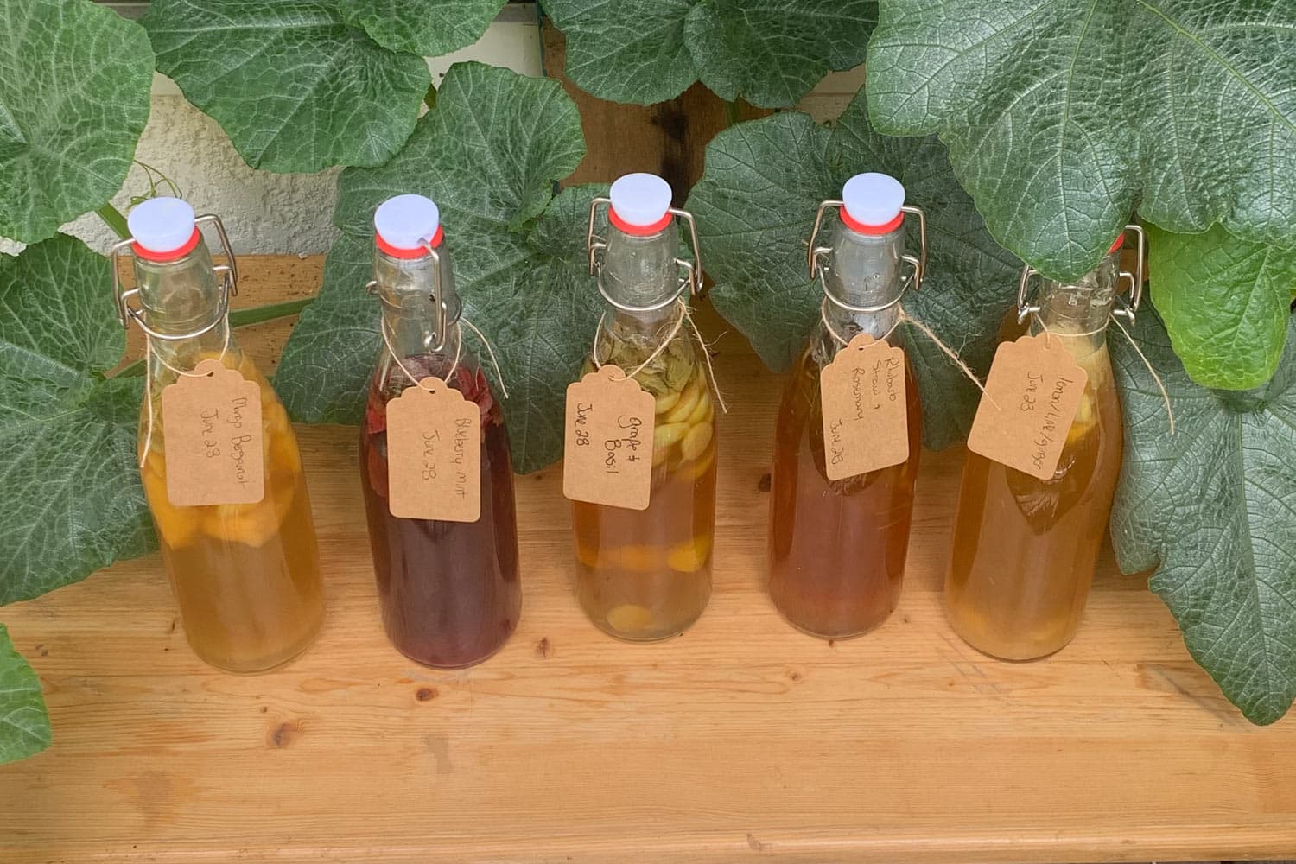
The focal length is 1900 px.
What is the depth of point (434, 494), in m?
0.87
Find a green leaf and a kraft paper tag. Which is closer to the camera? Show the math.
Green leaf: pixel (485, 243), depth: about 96.8 cm
Kraft paper tag: pixel (212, 438), depth: about 85.7 cm
Depths: 85.7 < 96.8
Answer: kraft paper tag
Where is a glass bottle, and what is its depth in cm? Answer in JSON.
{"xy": [222, 540], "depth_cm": 89.8}
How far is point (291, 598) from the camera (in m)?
0.94
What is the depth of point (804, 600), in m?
0.96
